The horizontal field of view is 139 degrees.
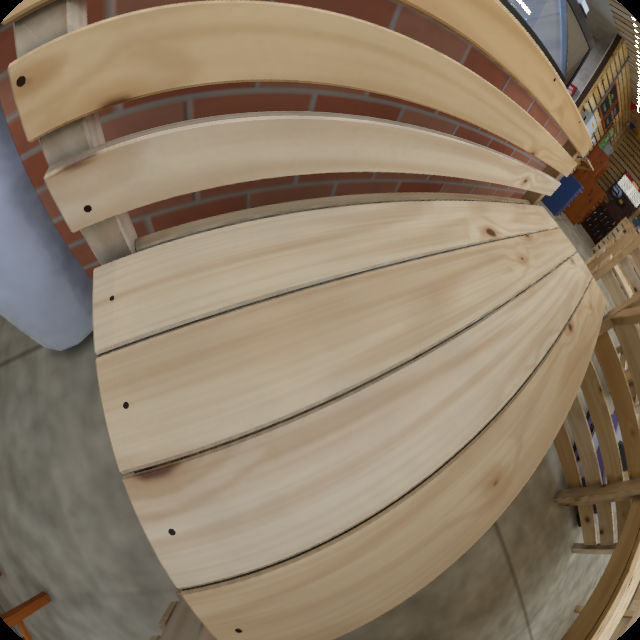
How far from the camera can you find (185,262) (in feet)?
0.736

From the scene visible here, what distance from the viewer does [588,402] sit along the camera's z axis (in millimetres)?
585

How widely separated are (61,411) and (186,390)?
78.8cm

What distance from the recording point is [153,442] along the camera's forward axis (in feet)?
0.496

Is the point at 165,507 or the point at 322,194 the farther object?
the point at 322,194

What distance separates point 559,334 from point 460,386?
301 millimetres

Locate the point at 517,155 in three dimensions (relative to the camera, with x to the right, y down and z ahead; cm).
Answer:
(81.0, -67.5, 71.3)

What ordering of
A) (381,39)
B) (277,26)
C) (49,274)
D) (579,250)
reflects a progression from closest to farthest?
(277,26), (381,39), (49,274), (579,250)

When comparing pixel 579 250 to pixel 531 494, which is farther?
pixel 579 250

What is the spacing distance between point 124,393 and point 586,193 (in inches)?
202.08

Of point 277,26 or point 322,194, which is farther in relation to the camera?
point 322,194

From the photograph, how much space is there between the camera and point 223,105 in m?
0.304

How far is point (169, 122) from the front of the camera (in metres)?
0.284

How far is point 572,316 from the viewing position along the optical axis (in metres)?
0.360

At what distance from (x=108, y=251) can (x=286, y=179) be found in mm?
409

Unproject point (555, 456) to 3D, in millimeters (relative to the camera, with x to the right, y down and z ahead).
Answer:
(1118, 648, 769)

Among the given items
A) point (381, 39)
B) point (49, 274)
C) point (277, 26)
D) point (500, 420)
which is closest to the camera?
point (277, 26)

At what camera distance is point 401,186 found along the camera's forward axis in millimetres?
687

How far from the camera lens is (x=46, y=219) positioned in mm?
318

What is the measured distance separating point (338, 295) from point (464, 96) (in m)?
0.286

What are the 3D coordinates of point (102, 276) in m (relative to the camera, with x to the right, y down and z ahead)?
(-0.216, -0.043, 0.197)

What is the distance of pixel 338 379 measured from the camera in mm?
207

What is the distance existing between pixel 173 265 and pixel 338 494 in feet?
0.798
